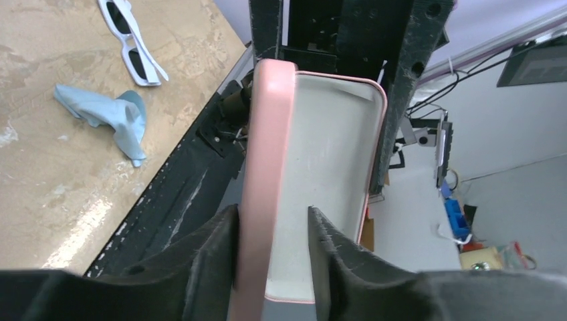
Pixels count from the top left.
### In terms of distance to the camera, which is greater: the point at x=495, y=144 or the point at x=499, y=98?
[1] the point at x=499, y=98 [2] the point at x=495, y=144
[2] the point at x=495, y=144

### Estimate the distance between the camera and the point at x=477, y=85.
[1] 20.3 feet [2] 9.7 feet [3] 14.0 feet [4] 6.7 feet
[4] 6.7 feet

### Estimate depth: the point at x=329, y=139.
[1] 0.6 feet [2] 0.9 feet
[1] 0.6 feet

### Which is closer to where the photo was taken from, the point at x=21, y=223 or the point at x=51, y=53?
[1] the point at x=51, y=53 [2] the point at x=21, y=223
[2] the point at x=21, y=223

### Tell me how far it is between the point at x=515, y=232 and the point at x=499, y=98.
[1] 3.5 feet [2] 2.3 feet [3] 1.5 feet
[1] 3.5 feet

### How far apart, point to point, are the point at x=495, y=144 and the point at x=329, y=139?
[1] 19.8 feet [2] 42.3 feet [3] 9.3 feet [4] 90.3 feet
[3] 9.3 feet

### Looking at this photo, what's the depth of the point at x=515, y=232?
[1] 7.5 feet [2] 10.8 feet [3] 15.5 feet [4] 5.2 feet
[1] 7.5 feet

